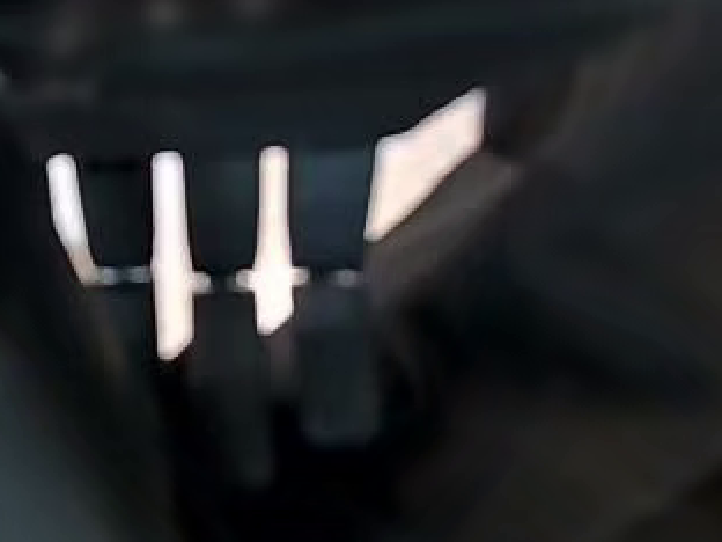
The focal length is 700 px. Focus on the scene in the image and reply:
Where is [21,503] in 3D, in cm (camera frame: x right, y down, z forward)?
(-3.4, 2.3, 6.5)

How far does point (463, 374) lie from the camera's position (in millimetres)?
131

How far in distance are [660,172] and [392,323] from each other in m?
0.054

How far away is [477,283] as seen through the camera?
130mm

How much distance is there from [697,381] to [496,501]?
0.042m

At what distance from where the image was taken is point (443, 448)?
0.420 ft

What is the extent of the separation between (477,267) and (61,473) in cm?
8.3

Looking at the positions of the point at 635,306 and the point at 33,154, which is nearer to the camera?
the point at 33,154

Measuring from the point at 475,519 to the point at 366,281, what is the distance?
54mm

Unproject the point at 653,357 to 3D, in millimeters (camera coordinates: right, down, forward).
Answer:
(50, 15, 137)

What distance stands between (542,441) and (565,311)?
0.080 feet

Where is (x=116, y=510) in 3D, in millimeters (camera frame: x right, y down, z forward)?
(-27, 27, 74)

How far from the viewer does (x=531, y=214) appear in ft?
0.422

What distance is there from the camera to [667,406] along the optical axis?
0.462 ft

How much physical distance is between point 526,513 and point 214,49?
108mm

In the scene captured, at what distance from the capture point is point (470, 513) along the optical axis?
13.4 cm

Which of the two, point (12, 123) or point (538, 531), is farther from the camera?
point (538, 531)

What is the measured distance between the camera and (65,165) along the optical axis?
9.0 cm

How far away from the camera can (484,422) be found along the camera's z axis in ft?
0.431

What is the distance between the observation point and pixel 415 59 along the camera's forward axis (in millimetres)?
66
